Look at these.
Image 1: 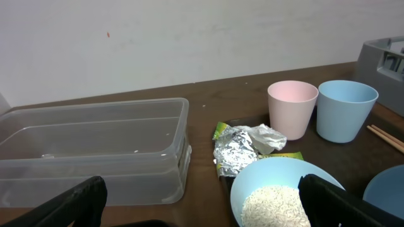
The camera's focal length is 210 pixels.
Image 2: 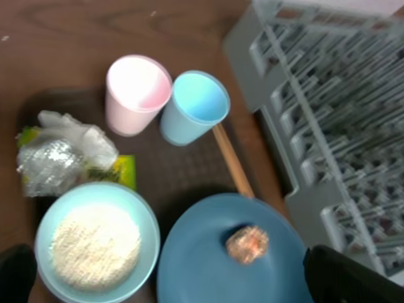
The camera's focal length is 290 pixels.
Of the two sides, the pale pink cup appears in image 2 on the left.
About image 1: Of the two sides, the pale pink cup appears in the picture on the right.
